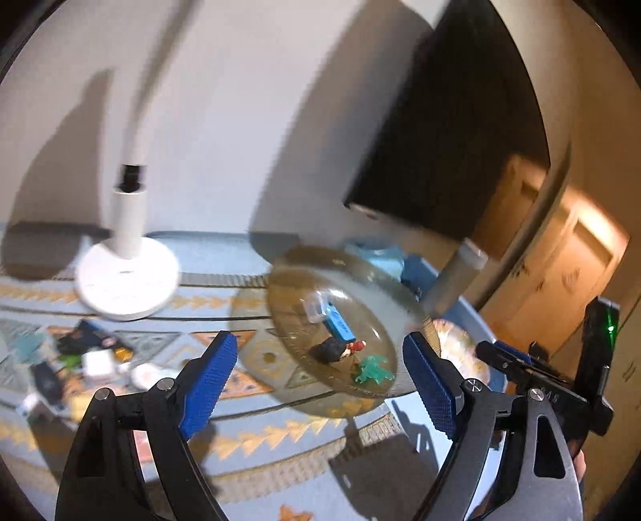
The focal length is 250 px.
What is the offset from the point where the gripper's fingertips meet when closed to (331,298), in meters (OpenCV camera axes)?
(0.023, 0.015, 0.270)

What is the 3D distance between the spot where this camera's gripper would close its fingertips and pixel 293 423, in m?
0.163

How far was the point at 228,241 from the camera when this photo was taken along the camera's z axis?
41.4cm

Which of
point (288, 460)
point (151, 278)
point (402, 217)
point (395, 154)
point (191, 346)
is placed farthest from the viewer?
point (402, 217)

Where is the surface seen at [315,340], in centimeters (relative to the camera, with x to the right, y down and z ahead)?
(-0.2, 10.2, 33.7)

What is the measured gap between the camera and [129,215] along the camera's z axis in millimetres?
237

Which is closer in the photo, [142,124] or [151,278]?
[142,124]

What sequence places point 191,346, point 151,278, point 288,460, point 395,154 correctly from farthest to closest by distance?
1. point 395,154
2. point 151,278
3. point 191,346
4. point 288,460

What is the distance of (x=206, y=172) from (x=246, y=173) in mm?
64

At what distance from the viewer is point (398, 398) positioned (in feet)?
1.000

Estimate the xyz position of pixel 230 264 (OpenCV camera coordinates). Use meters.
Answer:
(-0.143, -0.005, 0.386)

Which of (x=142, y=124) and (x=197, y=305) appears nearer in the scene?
(x=142, y=124)

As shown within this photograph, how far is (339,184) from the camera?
44.5 cm

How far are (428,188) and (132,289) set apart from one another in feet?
1.611

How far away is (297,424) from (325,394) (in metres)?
0.057

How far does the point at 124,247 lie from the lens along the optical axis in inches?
10.08

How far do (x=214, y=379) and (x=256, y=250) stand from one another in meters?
0.368

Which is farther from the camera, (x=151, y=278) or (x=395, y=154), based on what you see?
(x=395, y=154)

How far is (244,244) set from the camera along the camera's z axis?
43.1cm

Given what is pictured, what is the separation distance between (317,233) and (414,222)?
0.198m

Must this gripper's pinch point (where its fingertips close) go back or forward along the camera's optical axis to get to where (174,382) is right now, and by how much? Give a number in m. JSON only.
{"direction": "back", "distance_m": 0.062}

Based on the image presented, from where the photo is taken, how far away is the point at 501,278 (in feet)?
4.624

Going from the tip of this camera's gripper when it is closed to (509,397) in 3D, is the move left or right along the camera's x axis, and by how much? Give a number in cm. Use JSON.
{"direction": "right", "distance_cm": 6.7}

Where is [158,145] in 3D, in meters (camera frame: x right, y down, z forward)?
(-0.223, -0.171, 0.263)

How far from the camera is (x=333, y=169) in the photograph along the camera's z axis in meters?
0.418

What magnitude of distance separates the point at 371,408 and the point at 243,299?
0.758ft

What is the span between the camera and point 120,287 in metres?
0.232
